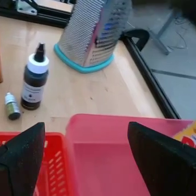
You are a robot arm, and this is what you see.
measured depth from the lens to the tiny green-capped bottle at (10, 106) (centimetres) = 25.2
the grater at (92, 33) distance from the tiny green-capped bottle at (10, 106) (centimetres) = 21.2
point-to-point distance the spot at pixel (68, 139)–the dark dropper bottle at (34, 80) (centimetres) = 9.6
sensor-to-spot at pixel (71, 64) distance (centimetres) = 39.5
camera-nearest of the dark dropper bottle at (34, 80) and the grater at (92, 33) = dark dropper bottle
